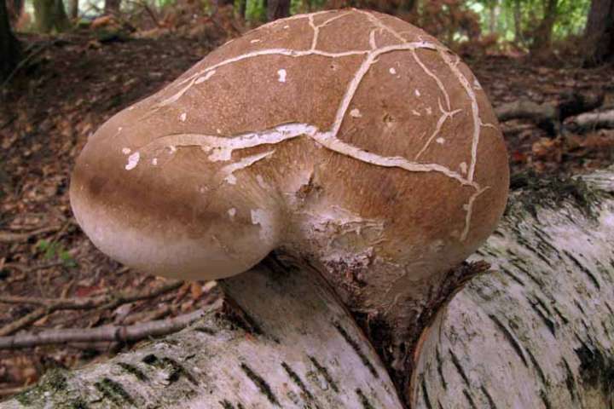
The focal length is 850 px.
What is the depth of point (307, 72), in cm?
30.0
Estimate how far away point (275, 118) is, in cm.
29.4
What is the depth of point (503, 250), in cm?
42.1
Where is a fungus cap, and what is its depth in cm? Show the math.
Location: (299, 156)
Edge pixels: (71, 187), (497, 129)
Span in pixels = √((497 − 71)² + (187 − 129)²) = 430 px
True span ≈ 15.0 cm
Distance = focal length × true span / span in pixels = 850 × 15.0 / 430 = 29.7 cm
